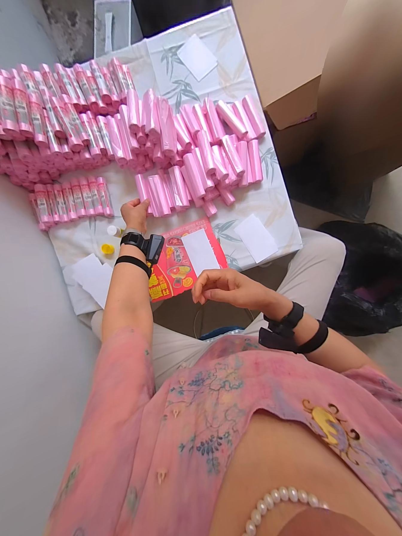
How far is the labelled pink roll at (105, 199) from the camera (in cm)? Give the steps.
Edge pixels: (99, 176), (109, 217)
Actual size: about 13.3 cm
Size in the image = sqrt((109 - 99)^2 + (217 - 176)^2) = 42 px
Focal length: about 190 px
Depth = focal length * actual size / size in the image = 190 * 13.3 / 42 = 60.2 cm
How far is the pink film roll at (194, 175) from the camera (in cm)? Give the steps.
Edge pixels: (186, 153), (201, 198)
Actual size: about 13.6 cm
Size in the image = sqrt((201 - 186)^2 + (198 - 153)^2) = 47 px
Depth = focal length * actual size / size in the image = 190 * 13.6 / 47 = 55.0 cm
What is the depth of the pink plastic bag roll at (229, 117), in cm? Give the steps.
Edge pixels: (217, 102), (244, 137)
Actual size: about 13.0 cm
Size in the image = sqrt((244 - 217)^2 + (137 - 102)^2) = 44 px
Depth = focal length * actual size / size in the image = 190 * 13.0 / 44 = 56.1 cm
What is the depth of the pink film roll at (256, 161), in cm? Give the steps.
Edge pixels: (252, 140), (258, 182)
Actual size: about 13.2 cm
Size in the image = sqrt((258 - 252)^2 + (182 - 140)^2) = 42 px
Depth = focal length * actual size / size in the image = 190 * 13.2 / 42 = 59.7 cm
